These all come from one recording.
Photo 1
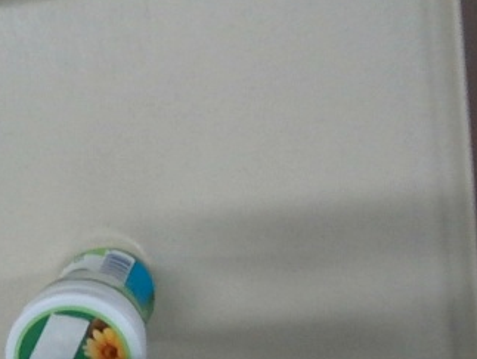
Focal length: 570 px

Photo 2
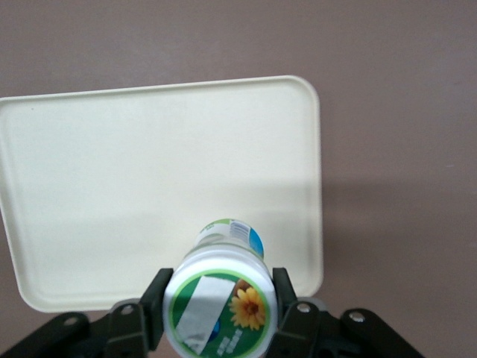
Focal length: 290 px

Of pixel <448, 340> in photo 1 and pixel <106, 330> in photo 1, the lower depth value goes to pixel <106, 330> in photo 1.
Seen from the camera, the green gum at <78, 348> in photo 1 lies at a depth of 21.6 centimetres.
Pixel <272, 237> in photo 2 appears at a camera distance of 34.9 centimetres.
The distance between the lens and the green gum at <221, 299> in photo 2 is 13.0 centimetres.
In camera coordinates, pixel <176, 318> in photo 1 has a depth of 30.1 centimetres.
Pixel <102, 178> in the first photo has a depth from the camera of 28.9 centimetres.
